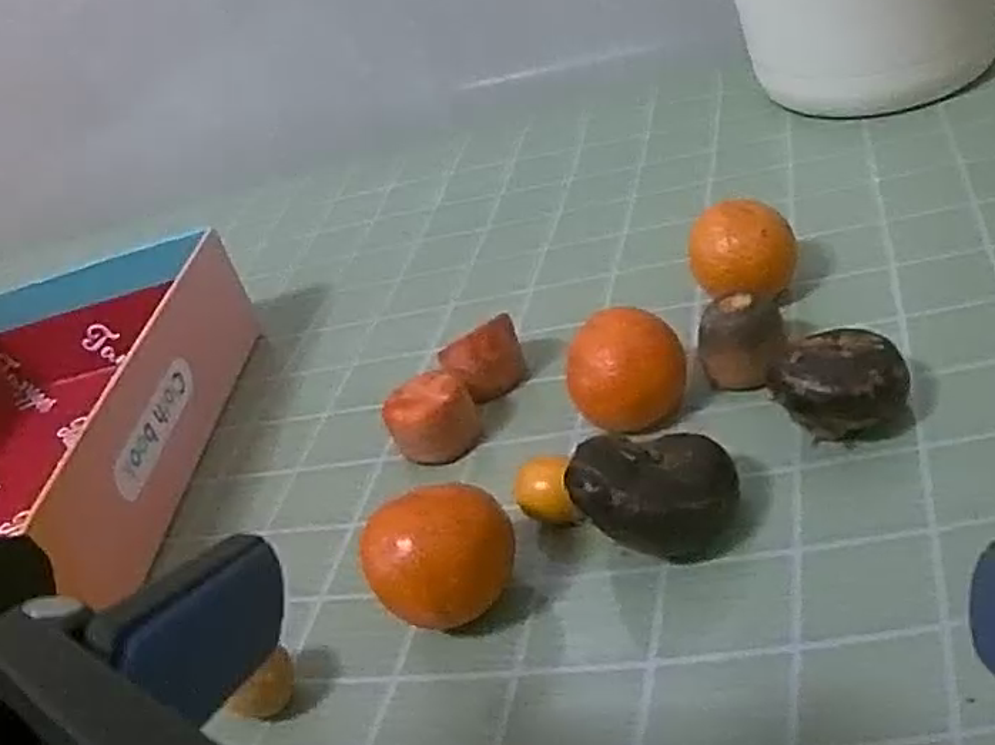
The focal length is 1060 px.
**Question:** From where this photo was taken, how far away is the box in inches?
**Answer:** 14.0 inches

**Question:** Give me the width of the dark fruit at [667, 496], please. Use inches.
**Answer:** 1.2 inches

**Question:** If I'm looking through this camera, how far away is the dark fruit at [667, 496] in inches?
**Answer:** 10.6 inches

**Question:** From the image, estimate how long the dark fruit at [667, 496] really is. Use inches.
**Answer:** 1.8 inches

